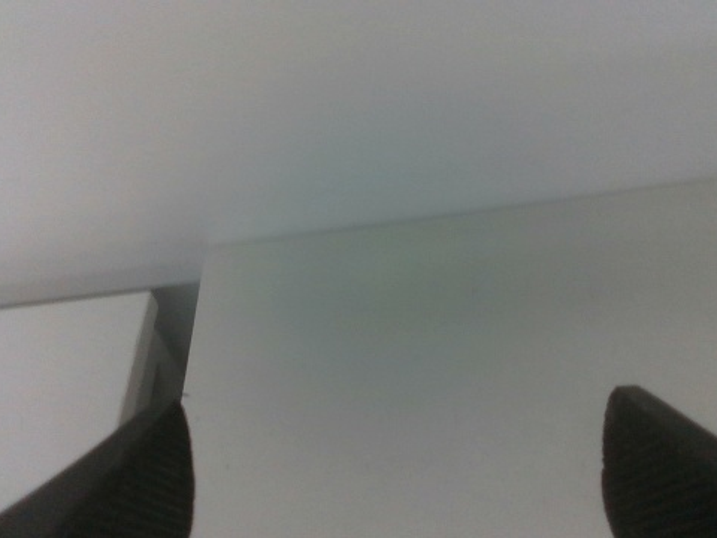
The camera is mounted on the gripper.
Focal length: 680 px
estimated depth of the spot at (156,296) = 76.2 cm
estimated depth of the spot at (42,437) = 63.3 cm
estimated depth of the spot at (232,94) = 63.7 cm
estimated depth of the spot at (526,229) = 72.7 cm
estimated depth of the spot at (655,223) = 70.5 cm
